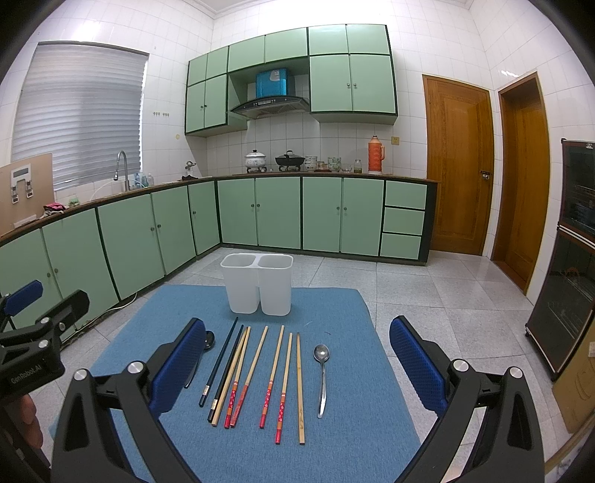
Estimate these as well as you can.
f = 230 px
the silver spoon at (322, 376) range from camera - 0.330 meters
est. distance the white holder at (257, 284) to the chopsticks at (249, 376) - 0.200 meters
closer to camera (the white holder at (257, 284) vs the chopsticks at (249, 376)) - the chopsticks
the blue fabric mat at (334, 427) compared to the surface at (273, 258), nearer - the blue fabric mat at (334, 427)
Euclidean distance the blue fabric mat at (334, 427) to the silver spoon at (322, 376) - 0.096 meters
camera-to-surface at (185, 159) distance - 2.370 meters
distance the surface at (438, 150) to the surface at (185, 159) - 2.904 meters
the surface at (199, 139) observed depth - 2.508 meters
